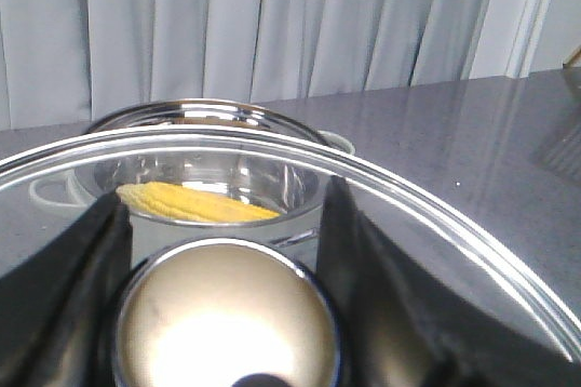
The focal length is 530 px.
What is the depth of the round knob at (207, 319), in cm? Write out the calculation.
Real size: about 3.9 cm
Edges: (117, 319), (335, 319)
Apparent size = 335 - 117 = 218 px
Depth = focal length * real size / apparent size = 530 * 3.9 / 218 = 9.5 cm
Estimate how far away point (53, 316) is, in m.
0.075
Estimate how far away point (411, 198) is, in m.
0.177
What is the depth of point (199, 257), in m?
0.103
